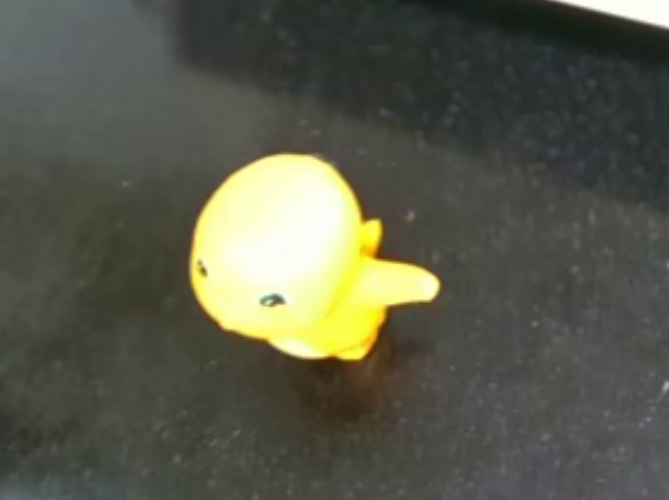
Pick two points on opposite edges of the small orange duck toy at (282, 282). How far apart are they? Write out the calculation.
True size ≈ 6.5 cm
Edges: (231, 330), (361, 209)
Apparent size = √((361 - 231)² + (330 - 209)²) = 178 px
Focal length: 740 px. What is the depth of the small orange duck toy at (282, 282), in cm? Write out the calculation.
Distance from the camera = focal length × true size / apparent size = 740 × 6.5 / 178 = 27.0 cm
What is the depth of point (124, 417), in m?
0.38
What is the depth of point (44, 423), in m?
0.39
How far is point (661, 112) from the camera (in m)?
0.38
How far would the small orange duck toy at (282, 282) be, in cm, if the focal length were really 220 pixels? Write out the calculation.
Distance from the camera = focal length × true size / apparent size = 220 × 6.5 / 178 = 8.0 cm
